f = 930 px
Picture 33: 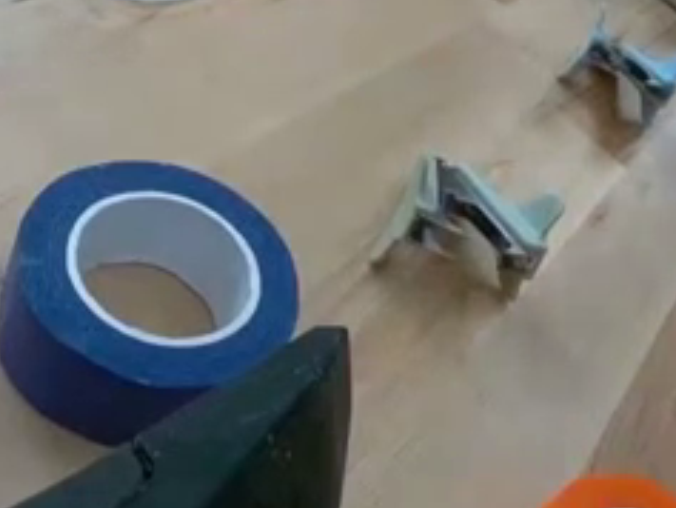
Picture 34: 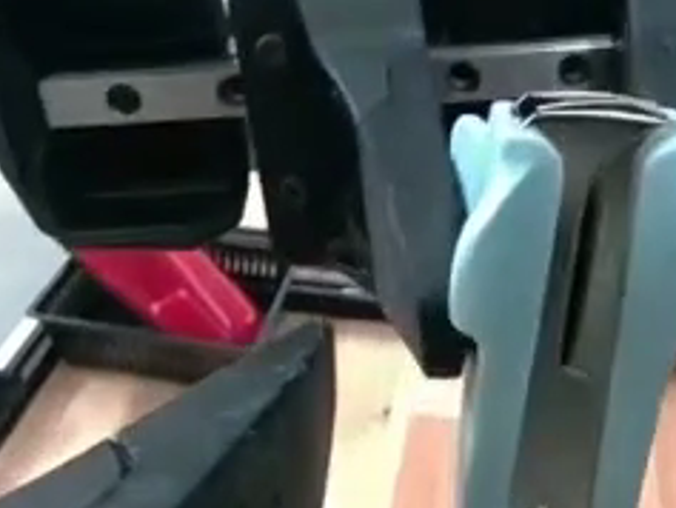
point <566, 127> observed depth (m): 0.09
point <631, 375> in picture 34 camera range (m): 0.09
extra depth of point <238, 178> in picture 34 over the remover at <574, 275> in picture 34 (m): 0.10
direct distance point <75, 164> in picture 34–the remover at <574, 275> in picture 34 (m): 0.12
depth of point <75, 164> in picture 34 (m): 0.19
